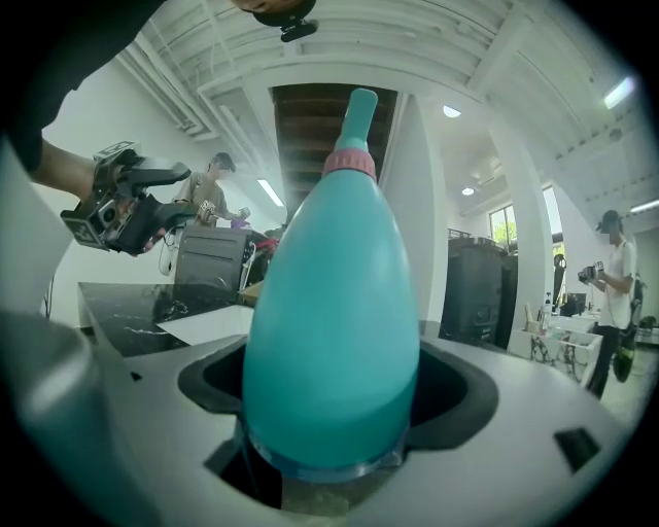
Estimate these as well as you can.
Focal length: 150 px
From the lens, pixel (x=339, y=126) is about 1.3 meters away.
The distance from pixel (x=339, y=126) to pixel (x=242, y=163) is 1.8 meters.
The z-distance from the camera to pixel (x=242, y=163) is 2.2 meters.
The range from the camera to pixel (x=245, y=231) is 0.7 meters.
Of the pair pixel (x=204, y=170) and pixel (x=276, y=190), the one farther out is pixel (x=276, y=190).
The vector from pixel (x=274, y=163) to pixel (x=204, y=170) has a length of 1.1 meters.
